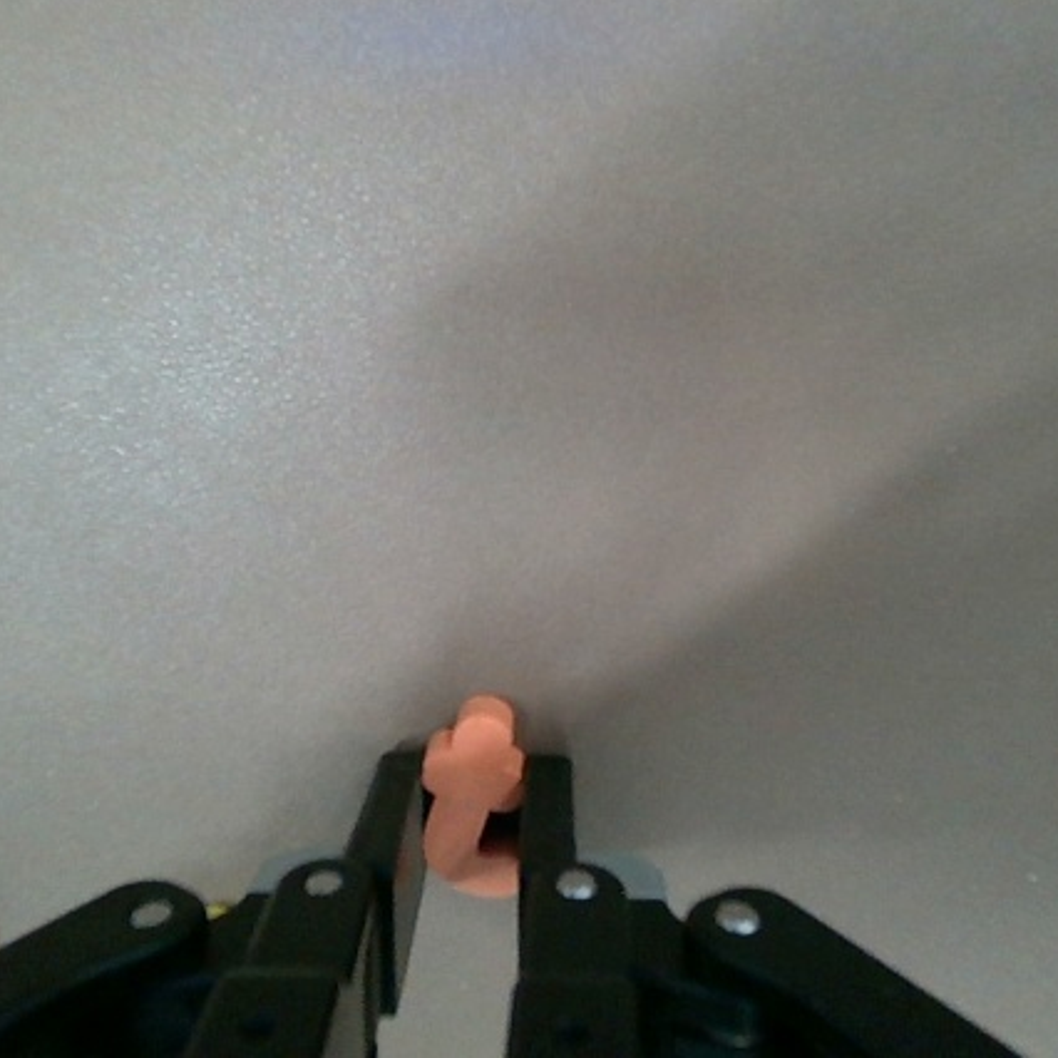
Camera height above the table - 14.4 cm.
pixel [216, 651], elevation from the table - 0.0 cm.
